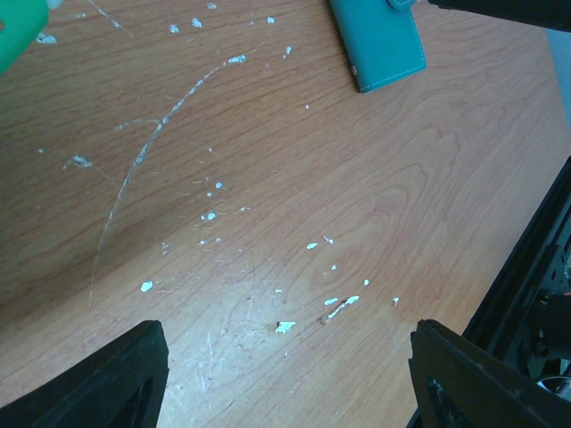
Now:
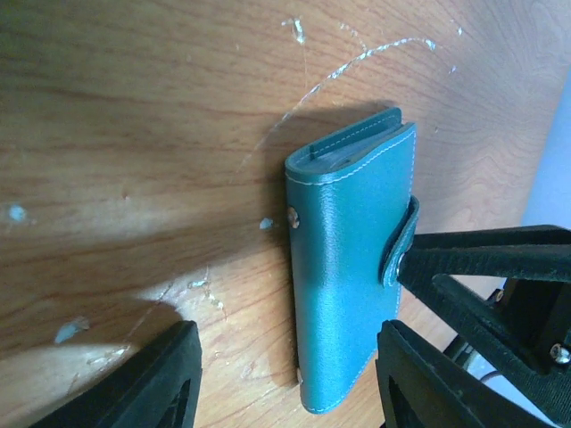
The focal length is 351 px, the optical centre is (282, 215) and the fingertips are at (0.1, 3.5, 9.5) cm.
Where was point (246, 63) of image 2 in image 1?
[51, 210]
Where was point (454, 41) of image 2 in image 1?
[269, 32]
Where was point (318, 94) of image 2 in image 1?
[132, 181]
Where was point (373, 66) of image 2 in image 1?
[177, 124]
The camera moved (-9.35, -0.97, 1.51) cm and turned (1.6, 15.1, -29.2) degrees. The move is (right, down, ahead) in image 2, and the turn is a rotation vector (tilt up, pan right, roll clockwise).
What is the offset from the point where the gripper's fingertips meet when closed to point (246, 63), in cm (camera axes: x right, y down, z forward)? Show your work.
Match in image 1: (51, 210)
Lens distortion: small
With the camera's turn undone = (51, 210) rotated by (-1.6, -15.1, 29.2) degrees = (-67, 54)
Parallax in x = -67 - 246 = -313 px
Pixels from centre = -67 - 282 = -349 px
Depth = (focal length * move right - pixels from centre * move ahead) / parallax = (351 * (-9.35) - (-349) * 1.51) / (-313) = (-3281.85 - (-526.99)) / (-313) = -2754.86 / (-313) = 8.8 cm
Right of the camera = (x - centre x) * depth / focal length = (246 - 282) * 8.8 / 351 = -0.9 cm
Down from the camera = (y - centre y) * depth / focal length = (63 - 215) * 8.8 / 351 = -3.8 cm
From the fingertips = (right, down, depth) - fingertips = (-0.9, -3.8, 8.8) - (0.1, 3.5, 9.5) = (-1.0, -7.3, -0.7) cm
Between the fingers? no
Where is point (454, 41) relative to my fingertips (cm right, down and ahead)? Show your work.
Match in image 1: (269, 32)
Lens distortion: small
With the camera's turn undone = (269, 32) rotated by (-1.6, -15.1, 29.2) degrees = (269, 36)
Parallax in x = 269 - 454 = -185 px
Pixels from centre = 269 - 282 = -13 px
Depth = (focal length * move right - pixels from centre * move ahead) / parallax = (351 * (-9.35) - (-13) * 1.51) / (-185) = (-3281.85 - (-19.63)) / (-185) = -3262.22 / (-185) = 17.6 cm
Right of the camera ≈ 8.8 cm
Down from the camera ≈ -8.9 cm
From the fingertips = (right, down, depth) - fingertips = (8.8, -8.9, 17.6) - (0.1, 3.5, 9.5) = (8.7, -12.4, 8.1) cm
Between the fingers? no
